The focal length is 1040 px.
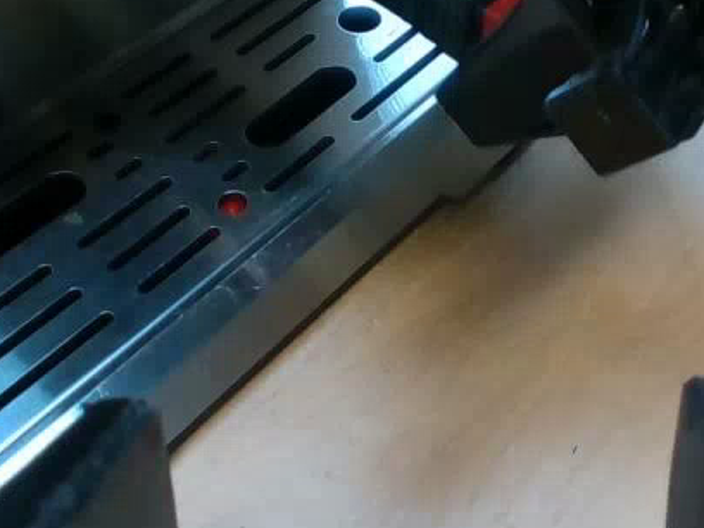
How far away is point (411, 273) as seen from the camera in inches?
16.99

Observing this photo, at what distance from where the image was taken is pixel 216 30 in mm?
446

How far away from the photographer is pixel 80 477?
0.097m

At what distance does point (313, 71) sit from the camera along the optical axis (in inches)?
16.79

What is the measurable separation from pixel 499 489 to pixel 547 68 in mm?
167

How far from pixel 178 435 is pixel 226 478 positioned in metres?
0.023

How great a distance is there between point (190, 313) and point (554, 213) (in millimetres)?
178

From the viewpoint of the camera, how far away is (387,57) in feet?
1.414

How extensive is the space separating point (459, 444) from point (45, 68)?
213 millimetres

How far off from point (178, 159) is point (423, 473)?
14.7 centimetres

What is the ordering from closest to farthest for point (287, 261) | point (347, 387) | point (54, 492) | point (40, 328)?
point (54, 492)
point (40, 328)
point (287, 261)
point (347, 387)

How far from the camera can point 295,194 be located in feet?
1.260

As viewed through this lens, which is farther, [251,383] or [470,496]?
[251,383]

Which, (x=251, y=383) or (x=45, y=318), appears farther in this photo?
(x=251, y=383)

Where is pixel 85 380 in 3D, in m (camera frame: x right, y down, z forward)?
(-0.084, 0.037, 0.335)

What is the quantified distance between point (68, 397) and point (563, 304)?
0.197m

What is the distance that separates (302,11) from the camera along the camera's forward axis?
0.452 metres

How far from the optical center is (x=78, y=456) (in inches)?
3.96

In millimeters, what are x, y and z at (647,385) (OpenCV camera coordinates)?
(112, 46, 395)

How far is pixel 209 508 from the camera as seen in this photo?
367 mm

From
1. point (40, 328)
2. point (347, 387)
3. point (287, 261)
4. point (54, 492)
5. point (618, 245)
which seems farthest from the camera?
point (618, 245)

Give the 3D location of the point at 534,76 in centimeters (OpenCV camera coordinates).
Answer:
(4.7, -4.9, 26.8)

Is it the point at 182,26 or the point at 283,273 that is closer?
the point at 283,273
